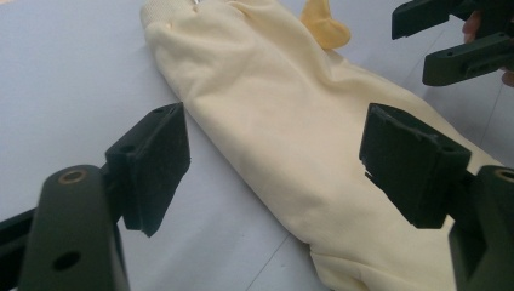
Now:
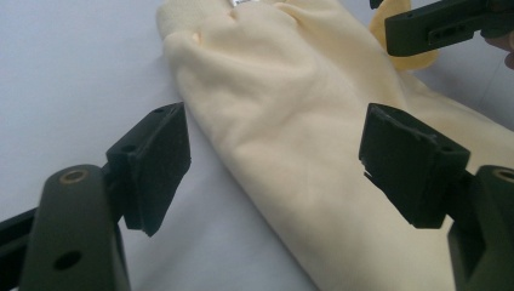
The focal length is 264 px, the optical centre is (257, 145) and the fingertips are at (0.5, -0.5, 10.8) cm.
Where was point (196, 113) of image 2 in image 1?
[169, 79]
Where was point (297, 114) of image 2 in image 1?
[242, 77]
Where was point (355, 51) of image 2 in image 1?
[290, 34]
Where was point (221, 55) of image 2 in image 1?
[186, 36]
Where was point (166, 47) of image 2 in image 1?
[147, 33]
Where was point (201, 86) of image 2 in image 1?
[173, 60]
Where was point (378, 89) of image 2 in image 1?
[308, 62]
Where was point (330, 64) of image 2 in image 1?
[268, 43]
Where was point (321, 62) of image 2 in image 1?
[262, 41]
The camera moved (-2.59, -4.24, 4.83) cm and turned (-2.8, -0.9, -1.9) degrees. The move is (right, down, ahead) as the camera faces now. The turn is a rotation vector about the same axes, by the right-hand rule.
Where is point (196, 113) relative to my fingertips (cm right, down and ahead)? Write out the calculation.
In image 1: (169, 79)
Lens distortion: small
Corrected for the turn = (169, 79) rotated by (2.8, 0.9, 1.9) degrees = (175, 63)
Disparity in y = 63 - 113 = -50 px
Pixels from centre = 63 - 145 = -82 px
Depth = (focal length * move down - pixels from centre * move ahead) / disparity = (264 * (-4.24) - (-82) * 4.83) / (-50) = (-1119.36 - (-396.06)) / (-50) = -723.3 / (-50) = 14.5 cm
Right of the camera = (x - centre x) * depth / focal length = (196 - 257) * 14.5 / 264 = -3.4 cm
Down from the camera = (y - centre y) * depth / focal length = (113 - 145) * 14.5 / 264 = -1.8 cm
From the fingertips = (right, down, depth) - fingertips = (-3.4, -1.8, 14.5) - (0.5, -0.5, 10.8) = (-3.9, -1.3, 3.7) cm
Between the fingers? no
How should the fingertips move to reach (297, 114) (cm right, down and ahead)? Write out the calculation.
In image 1: (242, 77)
Lens distortion: small
Corrected for the turn = (242, 77) rotated by (2.8, 0.9, 1.9) degrees = (248, 63)
Disparity in y = 63 - 114 = -51 px
Pixels from centre = 63 - 145 = -82 px
Depth = (focal length * move down - pixels from centre * move ahead) / disparity = (264 * (-4.24) - (-82) * 4.83) / (-51) = (-1119.36 - (-396.06)) / (-51) = -723.3 / (-51) = 14.2 cm
Right of the camera = (x - centre x) * depth / focal length = (297 - 257) * 14.2 / 264 = 2.2 cm
Down from the camera = (y - centre y) * depth / focal length = (114 - 145) * 14.2 / 264 = -1.7 cm
From the fingertips = (right, down, depth) - fingertips = (2.2, -1.7, 14.2) - (0.5, -0.5, 10.8) = (1.7, -1.2, 3.4) cm
Between the fingers? no
